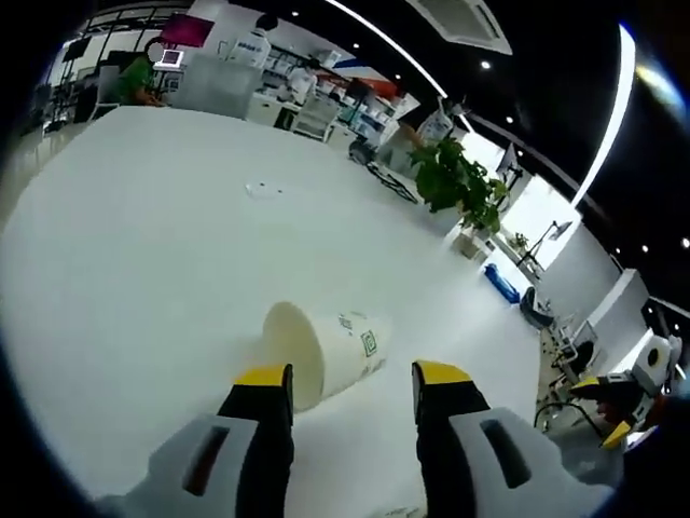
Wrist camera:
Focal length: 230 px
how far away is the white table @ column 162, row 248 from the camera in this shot It's about 0.171 metres away.
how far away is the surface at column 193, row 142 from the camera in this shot It's about 0.370 metres away.
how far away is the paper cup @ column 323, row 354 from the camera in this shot It's about 0.116 metres away.
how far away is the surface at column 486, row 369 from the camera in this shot It's about 0.291 metres away.
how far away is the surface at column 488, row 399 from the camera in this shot It's about 0.238 metres away.
